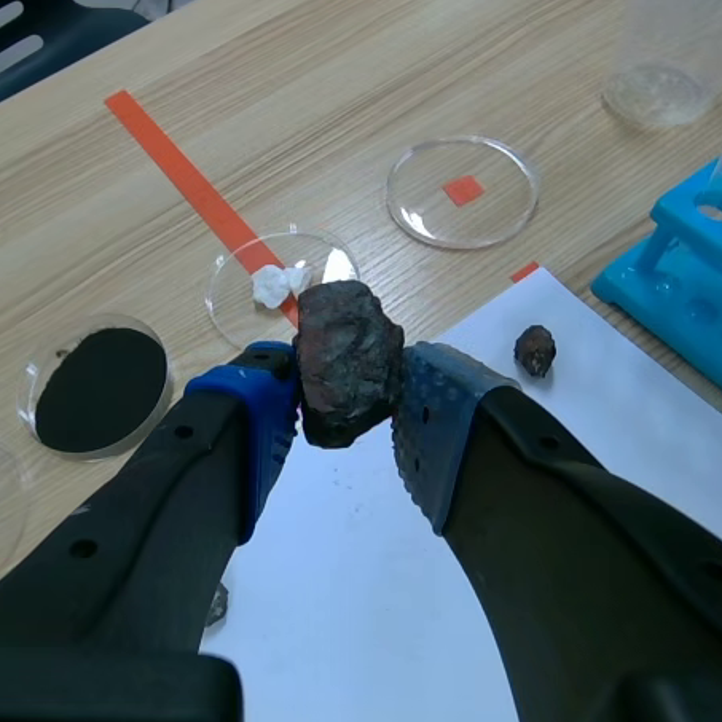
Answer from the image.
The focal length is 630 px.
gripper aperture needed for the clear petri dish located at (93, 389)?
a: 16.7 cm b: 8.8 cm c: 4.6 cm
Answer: b: 8.8 cm
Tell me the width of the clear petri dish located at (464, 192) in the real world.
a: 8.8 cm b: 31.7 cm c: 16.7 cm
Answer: a: 8.8 cm
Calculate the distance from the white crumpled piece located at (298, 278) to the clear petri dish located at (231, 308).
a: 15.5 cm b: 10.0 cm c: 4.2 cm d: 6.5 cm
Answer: c: 4.2 cm
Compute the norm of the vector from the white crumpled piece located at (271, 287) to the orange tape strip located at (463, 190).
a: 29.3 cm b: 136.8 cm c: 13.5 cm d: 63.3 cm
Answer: c: 13.5 cm
